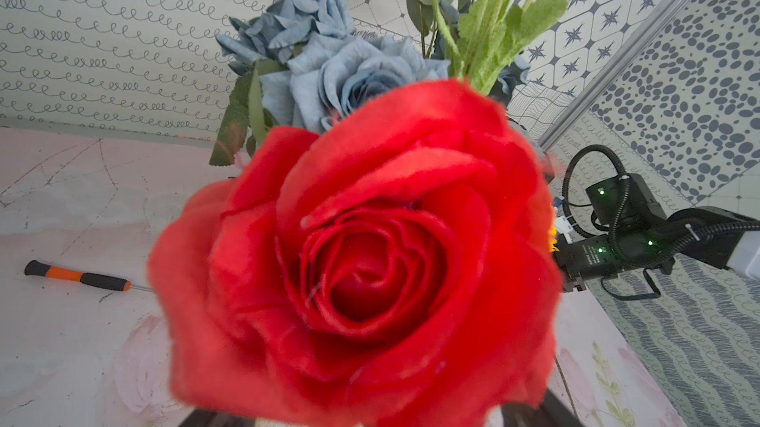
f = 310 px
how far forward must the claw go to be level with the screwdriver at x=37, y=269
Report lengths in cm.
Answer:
20.1 centimetres
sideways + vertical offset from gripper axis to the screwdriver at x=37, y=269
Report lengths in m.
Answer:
left by 0.371 metres, down by 0.128 metres
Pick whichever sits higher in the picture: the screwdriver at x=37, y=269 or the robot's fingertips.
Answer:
the screwdriver at x=37, y=269
